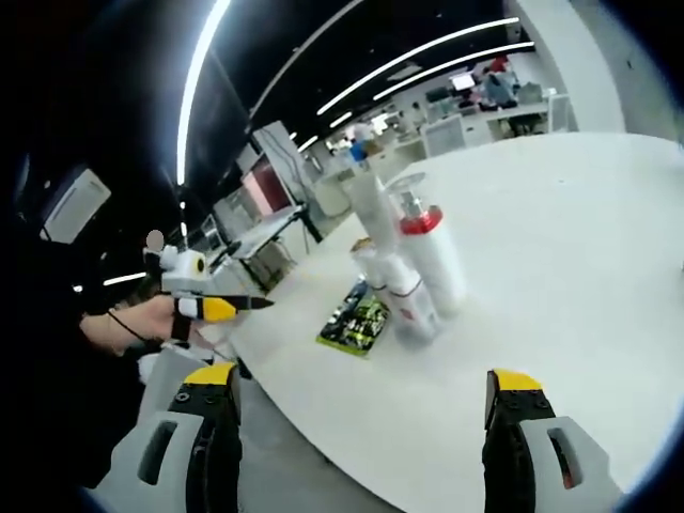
1. How much more distant from the viewpoint is the spot at (392, 347) than the spot at (449, 259)? Report lengths in inches.
About 1.7 in.
2. From where the camera is, is the spot at (314, 286) the more distant one compared to the spot at (283, 124)?
No
3. Depth to the spot at (482, 305), please. Report lengths in inches.
9.3 in.
4. Which one is more distant from the lens: the spot at (509, 165) or the spot at (337, 196)?
Farther: the spot at (337, 196)
